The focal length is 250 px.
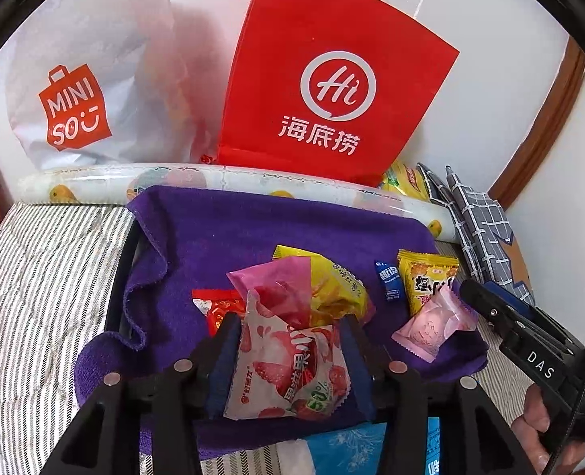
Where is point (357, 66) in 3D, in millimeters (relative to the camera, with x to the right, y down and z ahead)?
(68, -181, 209)

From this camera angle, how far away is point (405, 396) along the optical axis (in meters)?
0.057

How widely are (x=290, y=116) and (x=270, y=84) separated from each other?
0.044 metres

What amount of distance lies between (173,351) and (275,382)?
83 millimetres

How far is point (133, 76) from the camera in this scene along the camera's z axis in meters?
0.151

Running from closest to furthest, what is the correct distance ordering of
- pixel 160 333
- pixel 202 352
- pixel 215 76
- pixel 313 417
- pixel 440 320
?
pixel 202 352
pixel 313 417
pixel 160 333
pixel 440 320
pixel 215 76

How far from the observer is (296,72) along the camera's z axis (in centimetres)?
21.2

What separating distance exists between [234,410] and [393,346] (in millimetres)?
164

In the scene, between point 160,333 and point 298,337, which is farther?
point 160,333

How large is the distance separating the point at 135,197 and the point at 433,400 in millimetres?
270

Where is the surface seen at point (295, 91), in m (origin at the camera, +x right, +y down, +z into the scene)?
(0.003, -0.155, 0.228)

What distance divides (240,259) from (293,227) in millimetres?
71

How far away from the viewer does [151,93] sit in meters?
0.179

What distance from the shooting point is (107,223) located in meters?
0.203

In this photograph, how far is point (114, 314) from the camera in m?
0.119

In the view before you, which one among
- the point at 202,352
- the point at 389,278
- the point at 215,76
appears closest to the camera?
the point at 202,352

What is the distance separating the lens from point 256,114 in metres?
0.244

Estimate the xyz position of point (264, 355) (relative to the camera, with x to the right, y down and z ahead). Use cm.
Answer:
(-1.4, 5.7, 10.9)

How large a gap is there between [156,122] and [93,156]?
79 millimetres

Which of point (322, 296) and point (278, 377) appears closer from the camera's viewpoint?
point (278, 377)

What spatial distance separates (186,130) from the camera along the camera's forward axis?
0.827 feet

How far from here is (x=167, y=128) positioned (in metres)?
0.222

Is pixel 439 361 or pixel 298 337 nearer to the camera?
pixel 298 337
